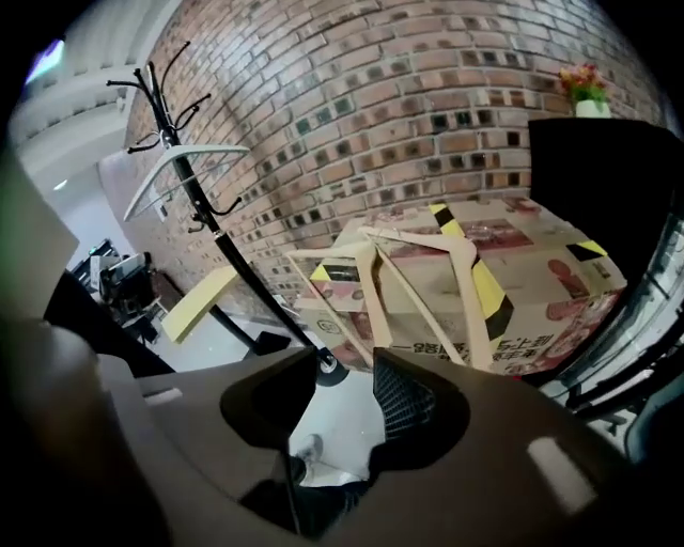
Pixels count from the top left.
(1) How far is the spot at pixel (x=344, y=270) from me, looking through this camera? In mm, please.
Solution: 314 mm.
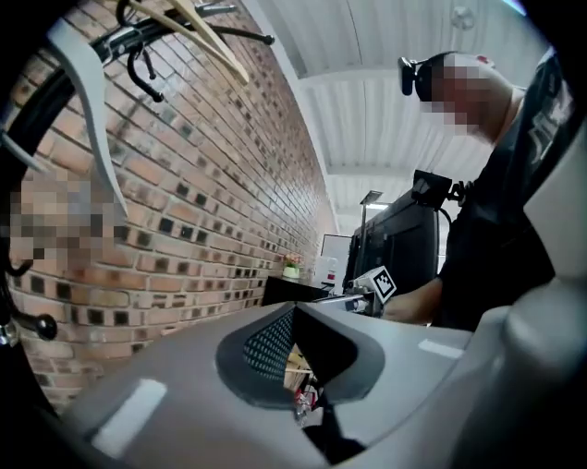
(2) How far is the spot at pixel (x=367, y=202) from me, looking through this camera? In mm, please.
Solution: 1108 mm.
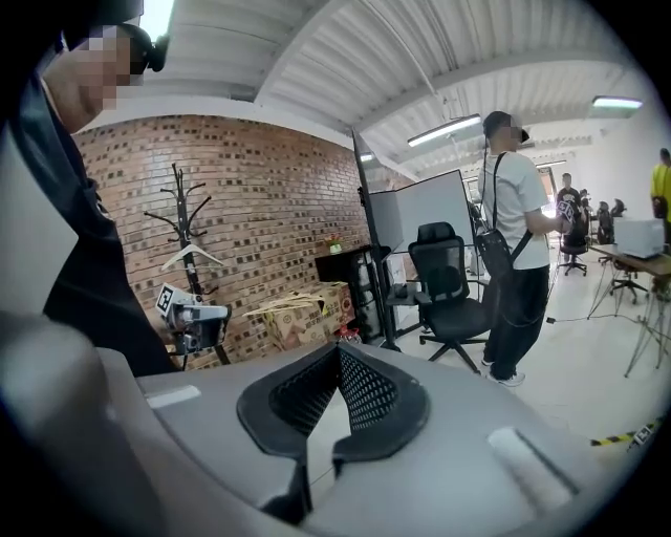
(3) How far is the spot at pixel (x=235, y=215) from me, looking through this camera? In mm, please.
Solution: 1025 mm.
